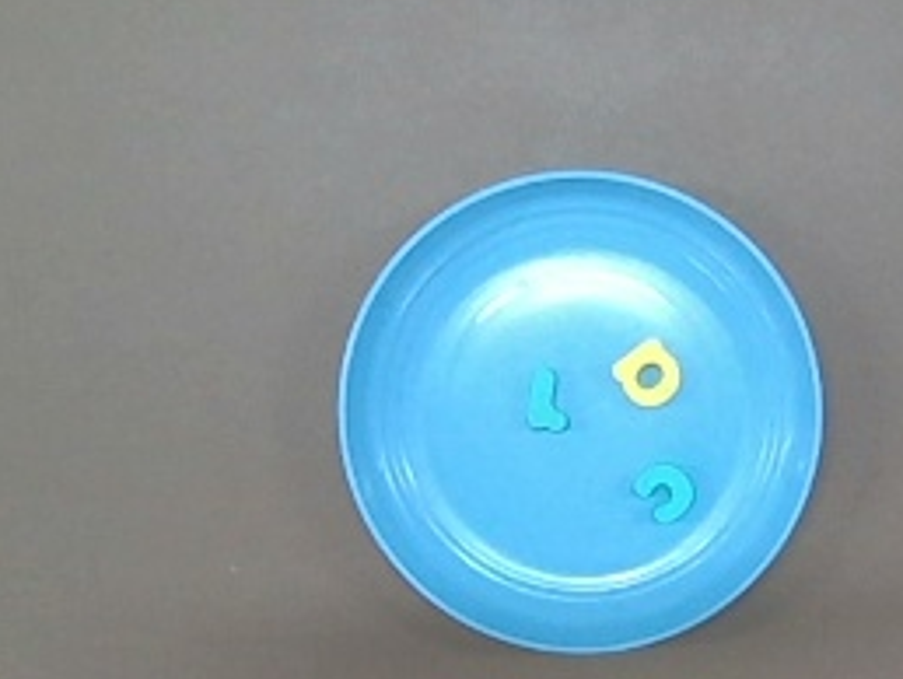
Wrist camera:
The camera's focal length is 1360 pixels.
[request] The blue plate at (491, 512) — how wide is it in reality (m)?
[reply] Roughly 0.199 m.
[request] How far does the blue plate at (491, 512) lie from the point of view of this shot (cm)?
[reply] Roughly 57.8 cm.
